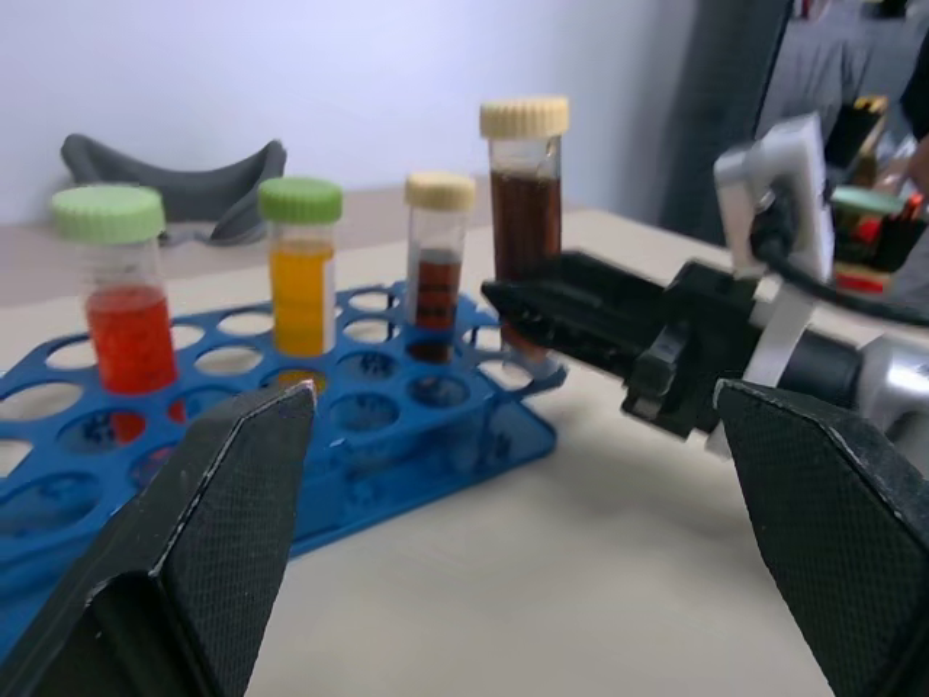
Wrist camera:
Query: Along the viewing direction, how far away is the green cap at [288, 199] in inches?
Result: Roughly 9.1 in.
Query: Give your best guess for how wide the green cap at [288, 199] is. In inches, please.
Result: Roughly 1.3 in.
